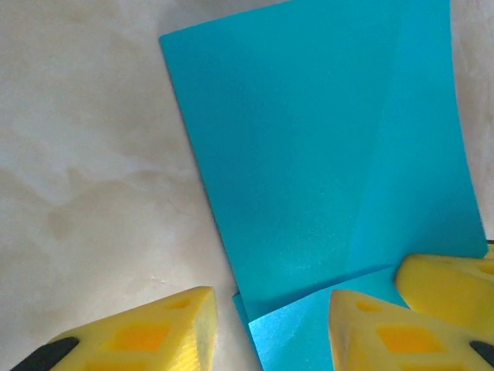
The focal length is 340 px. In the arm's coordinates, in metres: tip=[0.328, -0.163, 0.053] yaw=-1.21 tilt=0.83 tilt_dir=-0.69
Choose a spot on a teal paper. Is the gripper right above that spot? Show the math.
Teal paper: pixel (317, 104)
Where the gripper would land: (198, 269)
Gap right in the image ≈ 0.031 m
Gap up in the image ≈ 0.059 m
Image right, in the arm's axes = (cos(yaw), sin(yaw)) = (cos(-1.21), sin(-1.21)) = (0.353, -0.936)
Image up, in the arm's axes = (-sin(yaw), cos(yaw)) = (0.936, 0.353)
Move = gap right × image right + gap up × image up = 0.031 × (0.353, -0.936) + 0.059 × (0.936, 0.353) = (0.066, -0.008) m
Target = tip + move = (0.328, -0.163) + (0.066, -0.008) = (0.394, -0.171) m
Length of the move = √(0.066² + (-0.008)²) = 0.066 m
Lined up (within 0.02 m)? 0.066 ≥ 0.02, so no
